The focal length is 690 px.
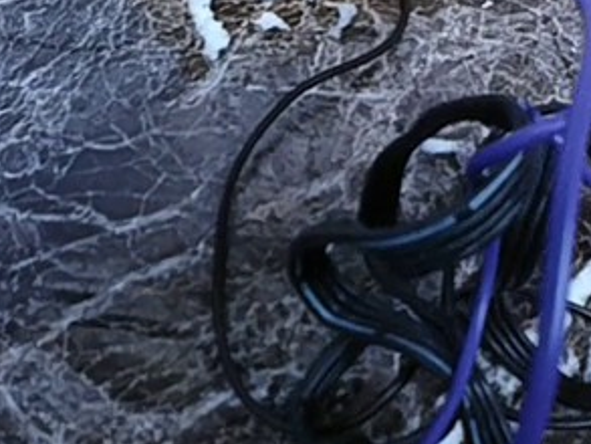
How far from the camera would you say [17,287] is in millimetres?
121

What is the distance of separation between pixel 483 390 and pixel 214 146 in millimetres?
69

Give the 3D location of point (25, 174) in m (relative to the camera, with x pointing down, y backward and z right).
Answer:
(-0.010, -0.133, -0.054)

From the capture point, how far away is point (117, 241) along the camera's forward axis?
0.126 meters

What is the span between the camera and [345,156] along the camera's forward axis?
136 millimetres

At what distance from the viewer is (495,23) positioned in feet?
0.509

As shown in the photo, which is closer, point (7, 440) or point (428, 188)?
point (7, 440)

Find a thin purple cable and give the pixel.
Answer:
[573, 146]

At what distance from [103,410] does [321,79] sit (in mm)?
78

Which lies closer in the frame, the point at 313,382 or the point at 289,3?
the point at 313,382

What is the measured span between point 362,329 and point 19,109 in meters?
0.089

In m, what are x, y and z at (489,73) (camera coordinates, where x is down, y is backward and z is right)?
(-0.033, -0.148, 0.043)

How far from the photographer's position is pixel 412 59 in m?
0.148

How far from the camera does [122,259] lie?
4.88 inches

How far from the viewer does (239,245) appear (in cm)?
12.6

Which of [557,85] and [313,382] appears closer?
[313,382]

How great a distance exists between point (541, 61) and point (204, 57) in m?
0.076

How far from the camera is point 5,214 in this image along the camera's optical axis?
12.8cm

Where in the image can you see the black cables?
(460,269)
